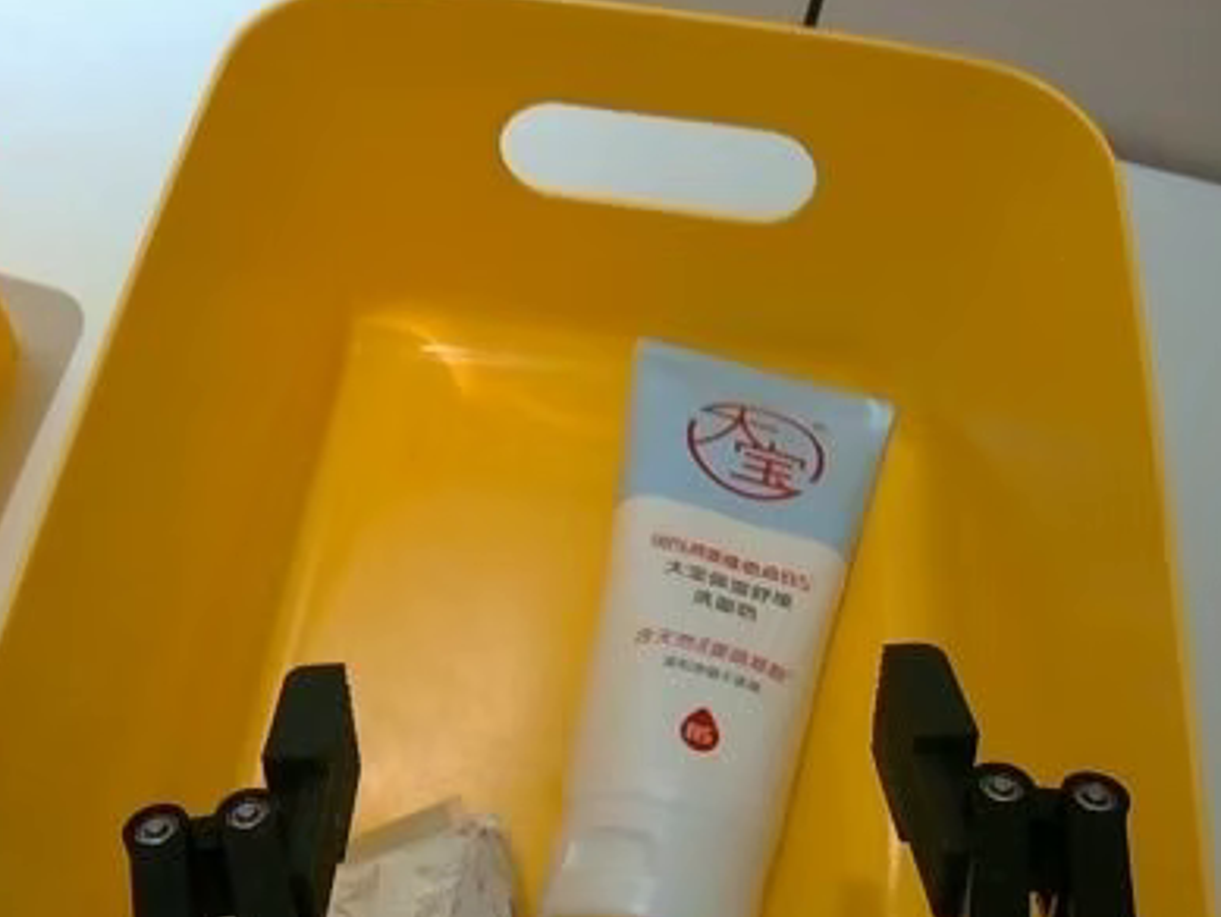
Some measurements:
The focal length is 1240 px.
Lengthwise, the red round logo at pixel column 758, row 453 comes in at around 3.9 cm.
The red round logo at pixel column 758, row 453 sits 34.8 cm from the camera.
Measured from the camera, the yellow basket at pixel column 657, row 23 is 26.7 cm away.
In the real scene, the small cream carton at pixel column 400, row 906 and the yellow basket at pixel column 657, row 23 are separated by 20.8 cm, point to point.
